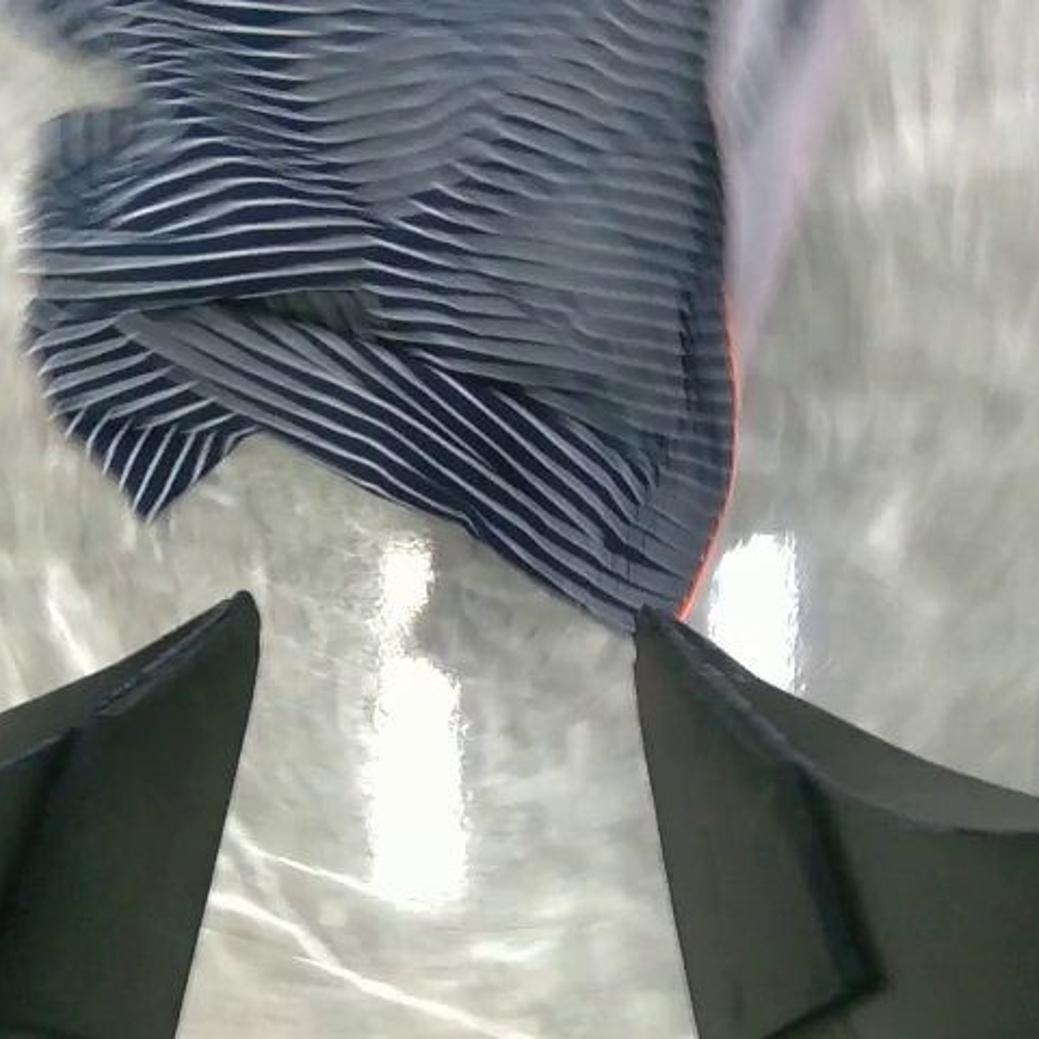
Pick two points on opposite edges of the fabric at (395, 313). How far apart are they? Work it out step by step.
Real size: about 21.1 cm
Edge pixels: (33, 313), (721, 313)
Apparent size = 721 - 33 = 688 px
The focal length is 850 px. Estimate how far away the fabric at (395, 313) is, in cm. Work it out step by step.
Depth = focal length * real size / apparent size = 850 * 21.1 / 688 = 26.1 cm
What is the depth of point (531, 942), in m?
0.27
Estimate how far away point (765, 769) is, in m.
0.08
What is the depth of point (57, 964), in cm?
8.1
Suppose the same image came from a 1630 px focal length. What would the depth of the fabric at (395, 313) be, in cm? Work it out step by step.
Depth = focal length * real size / apparent size = 1630 * 21.1 / 688 = 50.0 cm
